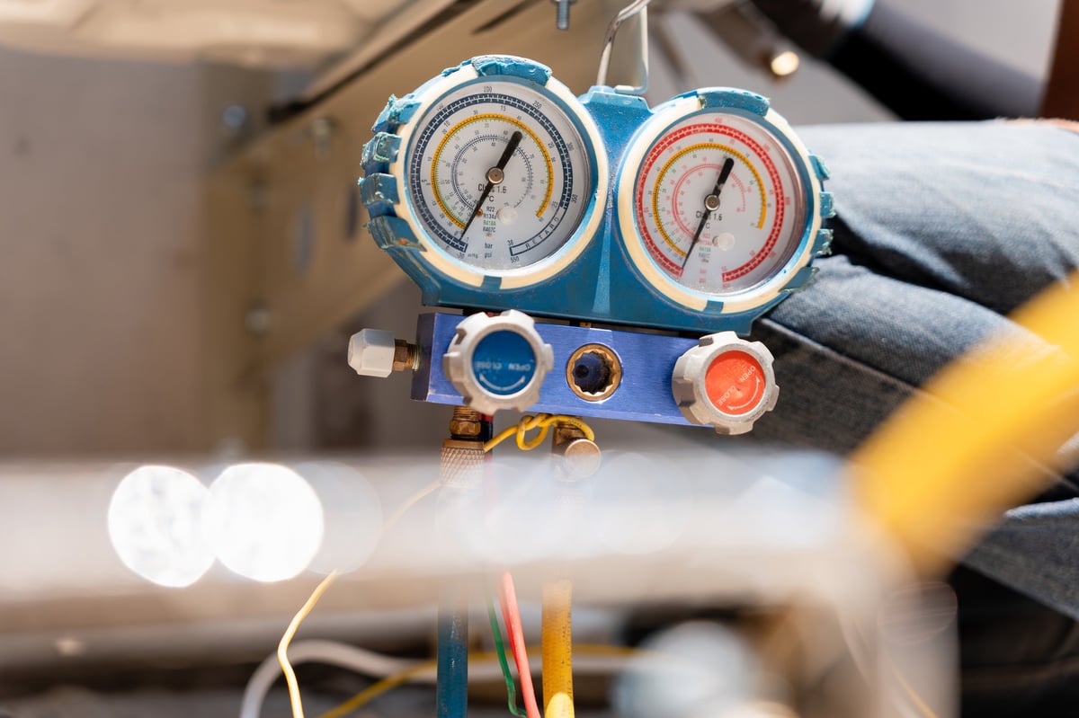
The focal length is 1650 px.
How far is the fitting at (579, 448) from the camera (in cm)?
65.8
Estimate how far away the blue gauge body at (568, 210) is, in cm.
65.6
